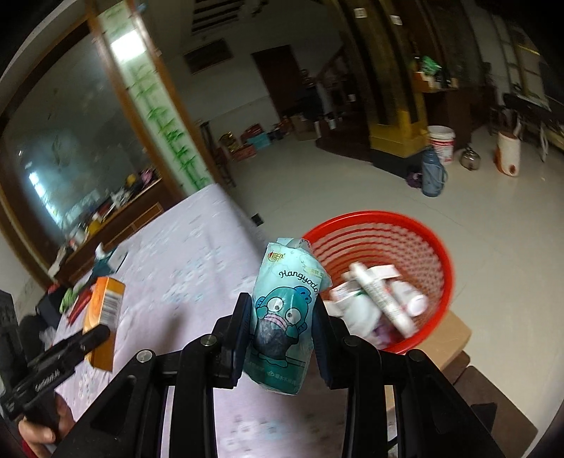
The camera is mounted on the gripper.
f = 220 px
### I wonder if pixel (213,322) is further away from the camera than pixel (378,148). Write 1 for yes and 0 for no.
0

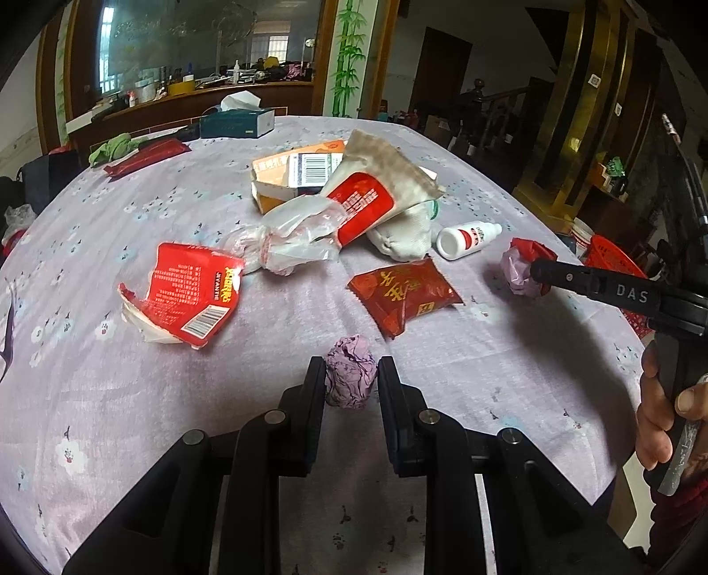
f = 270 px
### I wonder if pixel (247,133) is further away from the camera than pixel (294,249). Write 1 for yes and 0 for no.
1

